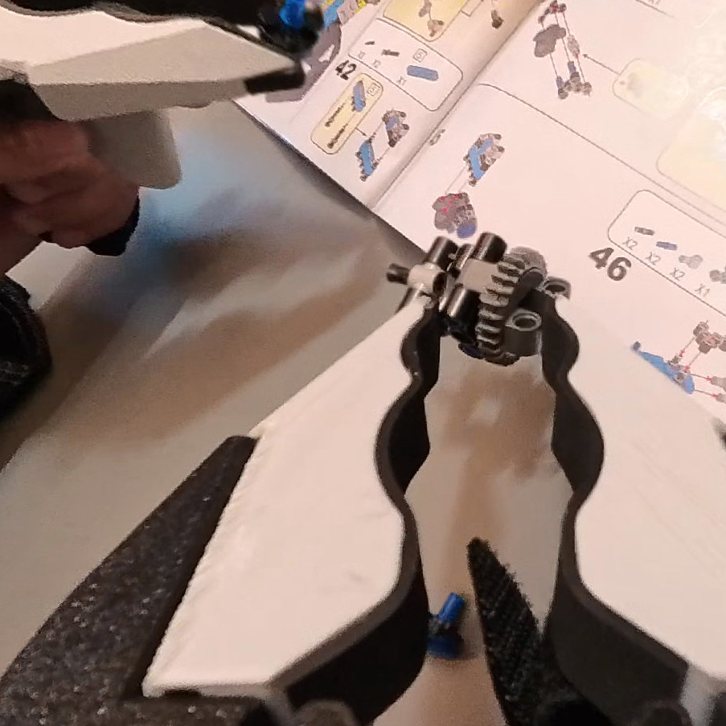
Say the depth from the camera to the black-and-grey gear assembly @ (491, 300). It's 14.4 cm away.
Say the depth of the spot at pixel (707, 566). It's 6.7 cm away.
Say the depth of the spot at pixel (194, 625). It's 7.3 cm away.
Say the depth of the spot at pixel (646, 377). It's 9.8 cm away.
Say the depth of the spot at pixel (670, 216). It's 17.2 cm away.
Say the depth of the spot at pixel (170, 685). It's 6.8 cm away.
